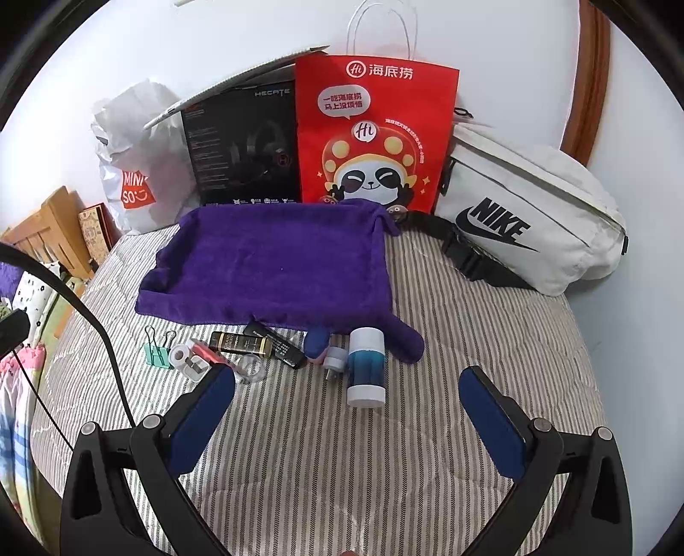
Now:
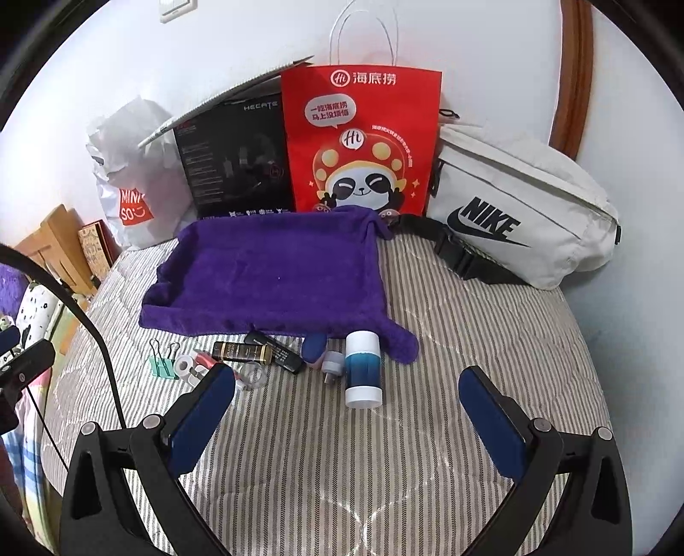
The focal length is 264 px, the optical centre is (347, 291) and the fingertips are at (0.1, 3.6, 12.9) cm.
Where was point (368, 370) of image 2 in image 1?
[372, 369]
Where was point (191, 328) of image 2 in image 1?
[189, 317]
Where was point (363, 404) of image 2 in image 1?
[365, 403]
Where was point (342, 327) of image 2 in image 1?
[346, 322]
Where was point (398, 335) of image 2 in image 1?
[403, 332]
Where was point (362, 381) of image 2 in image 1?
[365, 379]
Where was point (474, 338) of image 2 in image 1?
[479, 341]
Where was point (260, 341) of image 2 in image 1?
[260, 334]
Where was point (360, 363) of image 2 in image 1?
[363, 361]
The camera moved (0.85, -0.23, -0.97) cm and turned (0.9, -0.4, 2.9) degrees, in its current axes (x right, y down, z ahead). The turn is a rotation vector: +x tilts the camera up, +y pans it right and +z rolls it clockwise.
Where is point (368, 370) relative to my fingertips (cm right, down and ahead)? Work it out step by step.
In image 1: (372, 369)
Lens distortion: small
Corrected for the turn = (372, 369) rotated by (-0.9, 0.4, -2.9) degrees = (378, 372)
Shift in x = 378 - 368 = 10 px
Pixels from centre = 378 - 347 = 31 px
Depth = (focal length * move right - pixels from centre * move ahead) / shift = (264 * 0.85 - 31 * (-0.97)) / 10 = (224.4 - (-30.07)) / 10 = 254.47 / 10 = 25.4 cm
Right of the camera: about 2.1 cm
Down from the camera: about 8.0 cm
From the fingertips = (right, down, depth) - fingertips = (2.1, 8.0, 25.4) - (0.1, 3.6, 12.9) = (2.0, 4.4, 12.5) cm
Between the fingers? no
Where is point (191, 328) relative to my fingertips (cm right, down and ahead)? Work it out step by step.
In image 1: (189, 317)
Lens distortion: too large to triangulate
Depth: about 29.5 cm
Right of the camera: about -20.2 cm
Down from the camera: about 4.9 cm
From the fingertips = (right, down, depth) - fingertips = (-20.2, 4.9, 29.5) - (0.1, 3.6, 12.9) = (-20.3, 1.3, 16.6) cm
Between the fingers? no
